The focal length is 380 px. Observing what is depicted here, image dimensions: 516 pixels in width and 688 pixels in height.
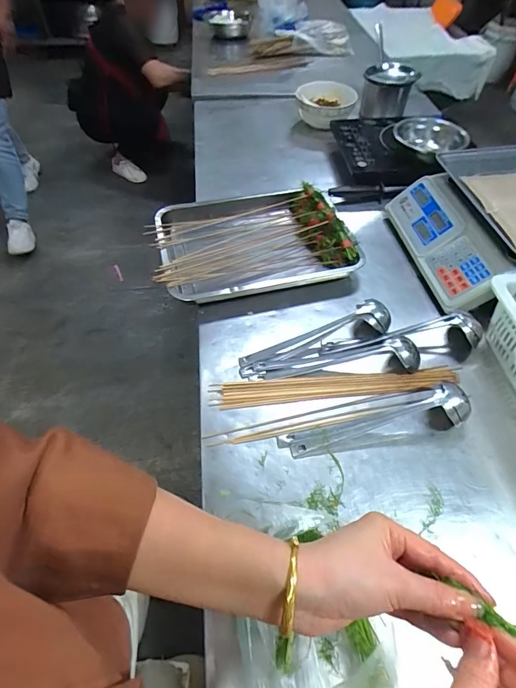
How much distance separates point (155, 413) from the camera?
144.9cm

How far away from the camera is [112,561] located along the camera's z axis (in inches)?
10.43

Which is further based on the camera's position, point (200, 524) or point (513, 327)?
point (513, 327)

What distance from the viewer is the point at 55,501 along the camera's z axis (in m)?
0.262

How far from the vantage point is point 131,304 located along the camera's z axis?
5.865 ft

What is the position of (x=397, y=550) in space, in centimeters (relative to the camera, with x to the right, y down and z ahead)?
(10.1, 15.0, 27.7)

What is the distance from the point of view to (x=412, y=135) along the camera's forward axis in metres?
0.944

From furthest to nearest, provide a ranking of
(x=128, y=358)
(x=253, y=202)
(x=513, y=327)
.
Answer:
(x=128, y=358)
(x=253, y=202)
(x=513, y=327)

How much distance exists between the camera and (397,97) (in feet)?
3.662

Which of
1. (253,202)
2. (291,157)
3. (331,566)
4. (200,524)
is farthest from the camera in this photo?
(291,157)

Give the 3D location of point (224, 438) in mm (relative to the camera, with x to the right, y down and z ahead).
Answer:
(-51, 142, 575)

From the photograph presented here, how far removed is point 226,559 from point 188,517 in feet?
0.133

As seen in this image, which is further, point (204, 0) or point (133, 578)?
point (204, 0)

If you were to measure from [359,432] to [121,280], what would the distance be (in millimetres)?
1604

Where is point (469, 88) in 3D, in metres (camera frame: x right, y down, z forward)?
(1.032, -1.246, 1.860)

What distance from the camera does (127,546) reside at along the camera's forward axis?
26.4 centimetres

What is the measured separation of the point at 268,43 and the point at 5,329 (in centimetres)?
156.5

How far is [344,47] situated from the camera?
4.686 feet

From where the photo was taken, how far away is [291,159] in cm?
106.8

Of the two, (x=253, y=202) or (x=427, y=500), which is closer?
(x=427, y=500)

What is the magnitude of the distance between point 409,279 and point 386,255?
0.243ft

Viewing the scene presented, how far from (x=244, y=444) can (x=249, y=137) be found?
0.878 metres

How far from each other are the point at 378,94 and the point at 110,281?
1.375 metres
